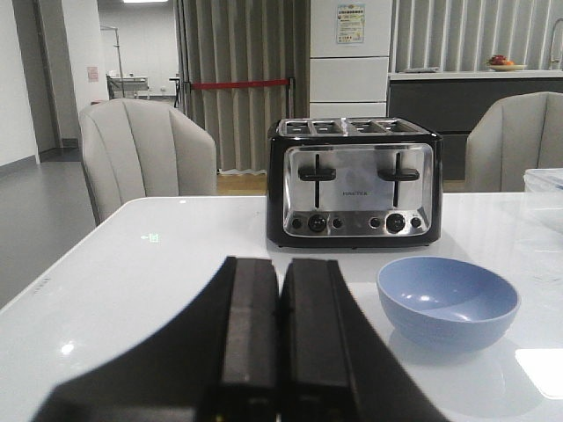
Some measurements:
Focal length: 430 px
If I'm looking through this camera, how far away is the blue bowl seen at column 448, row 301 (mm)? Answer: 488
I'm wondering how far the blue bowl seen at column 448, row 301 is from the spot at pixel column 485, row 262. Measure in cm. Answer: 16.6
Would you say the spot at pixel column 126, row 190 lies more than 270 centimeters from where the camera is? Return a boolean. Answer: False
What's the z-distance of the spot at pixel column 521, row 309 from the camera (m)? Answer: 0.501
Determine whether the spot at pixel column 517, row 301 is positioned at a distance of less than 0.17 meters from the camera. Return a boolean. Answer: False
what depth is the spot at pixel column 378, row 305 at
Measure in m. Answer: 0.513
